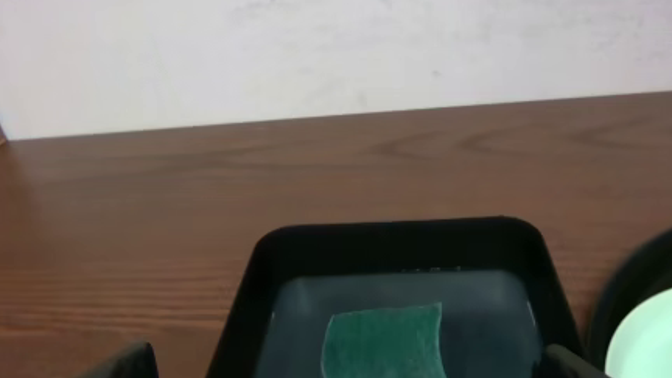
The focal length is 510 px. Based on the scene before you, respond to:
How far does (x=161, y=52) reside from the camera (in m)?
0.60

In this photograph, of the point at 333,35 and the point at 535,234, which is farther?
the point at 333,35

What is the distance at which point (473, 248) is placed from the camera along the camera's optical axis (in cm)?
34.5

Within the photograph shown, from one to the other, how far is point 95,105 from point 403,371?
55.9 cm

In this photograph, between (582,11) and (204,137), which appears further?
(204,137)

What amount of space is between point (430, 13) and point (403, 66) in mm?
64

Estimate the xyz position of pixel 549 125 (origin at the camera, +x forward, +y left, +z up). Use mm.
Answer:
(526, -225, 67)

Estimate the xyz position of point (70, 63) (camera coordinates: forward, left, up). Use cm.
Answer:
(62.3, 32.5, 15.4)

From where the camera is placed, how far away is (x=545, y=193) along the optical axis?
42.3 cm

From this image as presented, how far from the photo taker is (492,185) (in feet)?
1.45

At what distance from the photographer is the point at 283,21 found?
22.26 inches

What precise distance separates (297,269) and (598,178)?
0.27m

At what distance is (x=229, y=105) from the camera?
2.055 ft

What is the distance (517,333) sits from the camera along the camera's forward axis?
11.86 inches

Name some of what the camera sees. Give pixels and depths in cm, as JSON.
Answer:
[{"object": "sponge", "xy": [399, 377], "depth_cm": 25.1}]

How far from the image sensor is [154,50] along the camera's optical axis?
1.975 feet

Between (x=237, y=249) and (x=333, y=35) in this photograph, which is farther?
(x=333, y=35)

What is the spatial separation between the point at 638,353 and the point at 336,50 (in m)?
0.43
